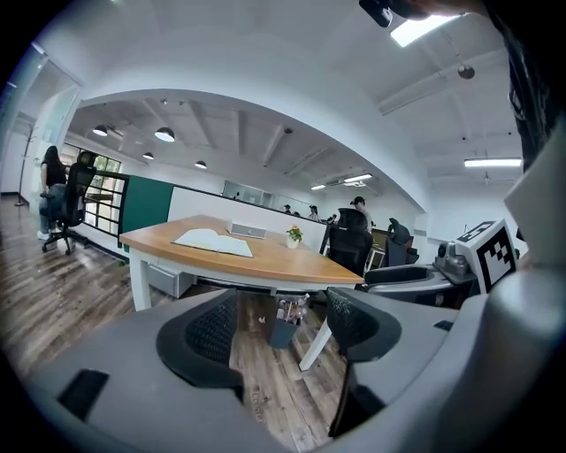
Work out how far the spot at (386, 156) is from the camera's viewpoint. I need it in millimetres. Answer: 2007 mm.
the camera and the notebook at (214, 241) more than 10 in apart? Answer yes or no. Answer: Yes.
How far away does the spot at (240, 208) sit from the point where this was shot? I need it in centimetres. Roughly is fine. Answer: 135 cm.
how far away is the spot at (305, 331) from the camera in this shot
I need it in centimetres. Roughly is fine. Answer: 106 cm.
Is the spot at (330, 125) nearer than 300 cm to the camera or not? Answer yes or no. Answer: Yes.
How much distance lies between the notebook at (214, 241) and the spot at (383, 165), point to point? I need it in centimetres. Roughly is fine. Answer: 282 cm.
